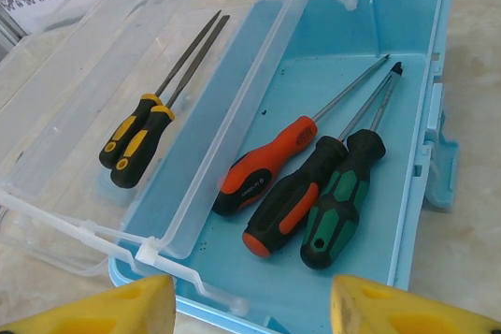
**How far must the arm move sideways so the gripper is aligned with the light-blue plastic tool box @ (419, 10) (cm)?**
12.9 cm to the right.

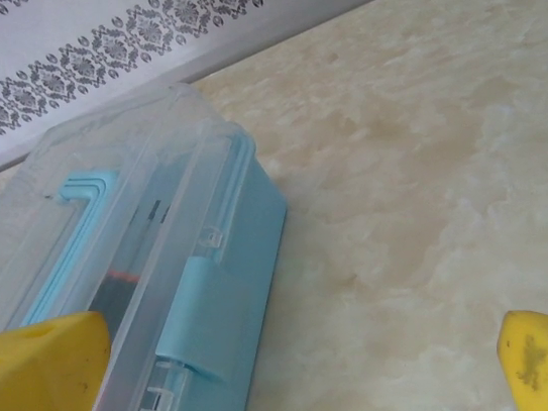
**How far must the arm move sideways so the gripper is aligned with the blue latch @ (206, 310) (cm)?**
4.6 cm to the left.

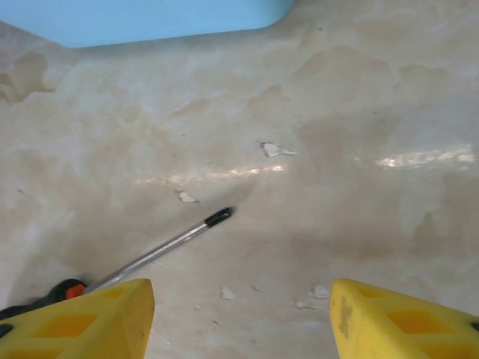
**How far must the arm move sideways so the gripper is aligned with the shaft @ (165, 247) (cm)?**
4.0 cm to the left.

